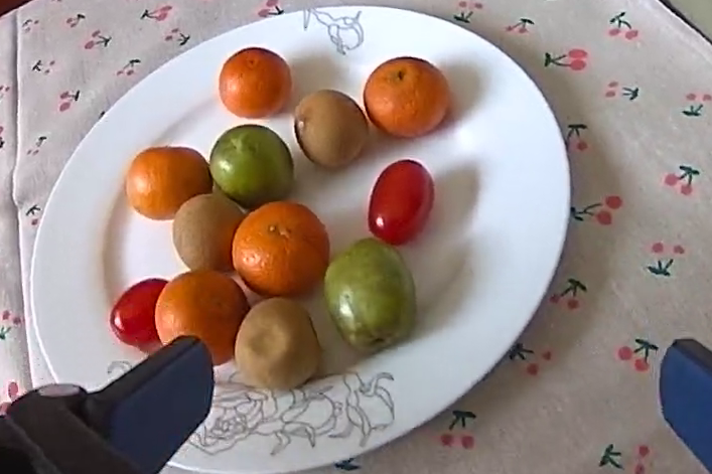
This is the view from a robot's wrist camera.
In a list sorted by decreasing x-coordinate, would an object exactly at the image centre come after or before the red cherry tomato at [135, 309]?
before

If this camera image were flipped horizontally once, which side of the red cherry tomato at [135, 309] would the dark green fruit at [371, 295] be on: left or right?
left

